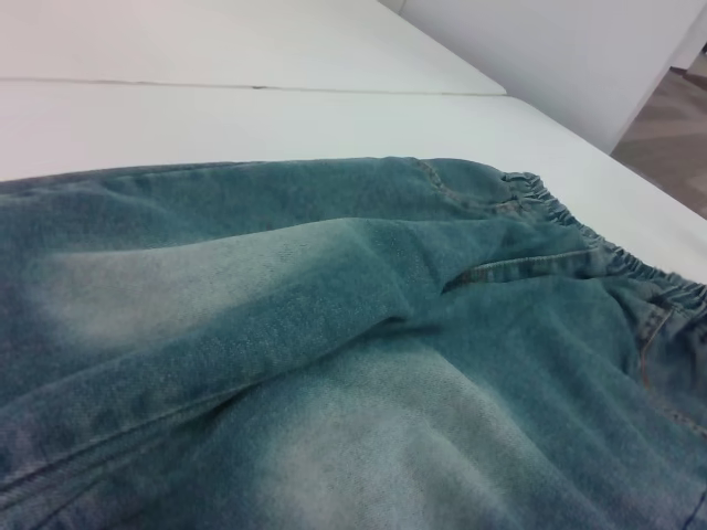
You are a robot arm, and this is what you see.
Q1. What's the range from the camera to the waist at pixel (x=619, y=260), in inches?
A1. 19.0 in

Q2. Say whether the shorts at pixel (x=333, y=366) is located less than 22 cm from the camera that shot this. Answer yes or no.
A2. no

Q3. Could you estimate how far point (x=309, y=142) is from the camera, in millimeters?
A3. 505 mm

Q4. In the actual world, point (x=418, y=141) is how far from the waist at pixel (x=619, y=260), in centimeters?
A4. 20.6 cm

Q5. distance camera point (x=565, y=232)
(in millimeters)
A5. 458 mm

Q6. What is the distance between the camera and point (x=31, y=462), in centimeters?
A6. 17.1 cm

